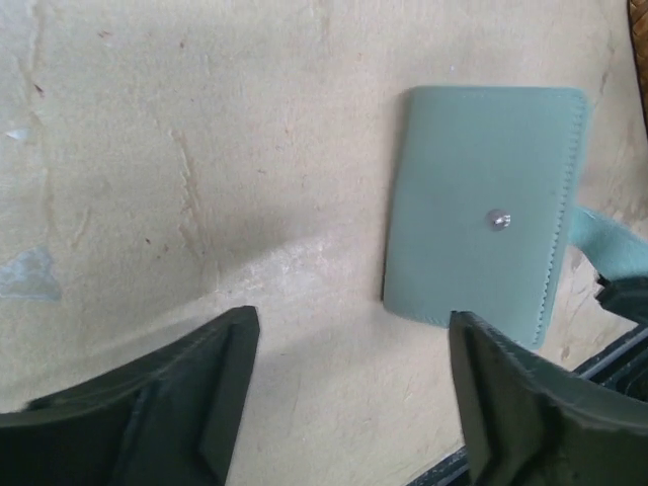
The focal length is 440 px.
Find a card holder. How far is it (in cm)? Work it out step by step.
Position in the image: (486, 203)
Endpoints: (390, 192), (571, 222)
Span in the image = sqrt((571 - 390)^2 + (222 - 192)^2) = 183 px
True span: about 8.0 cm
Depth = focal length * true span / span in the image = 440 * 8.0 / 183 = 19.2 cm
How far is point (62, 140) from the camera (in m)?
0.128
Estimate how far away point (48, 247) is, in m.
0.131
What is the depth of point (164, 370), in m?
0.088
